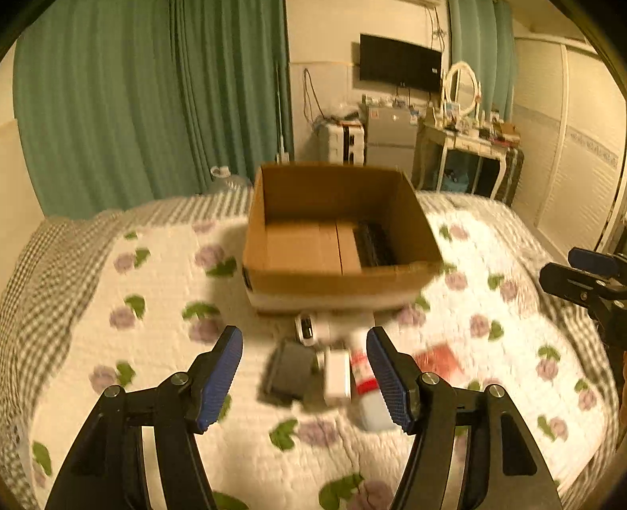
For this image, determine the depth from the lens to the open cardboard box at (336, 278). 24.0 cm
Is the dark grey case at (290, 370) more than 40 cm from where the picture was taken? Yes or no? No
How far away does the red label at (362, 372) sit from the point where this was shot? 24.4 cm
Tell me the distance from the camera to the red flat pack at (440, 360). 25.9 cm
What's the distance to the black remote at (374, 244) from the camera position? 37.9 cm
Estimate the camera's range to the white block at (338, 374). 23.4 cm
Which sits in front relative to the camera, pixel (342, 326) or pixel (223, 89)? Pixel (342, 326)
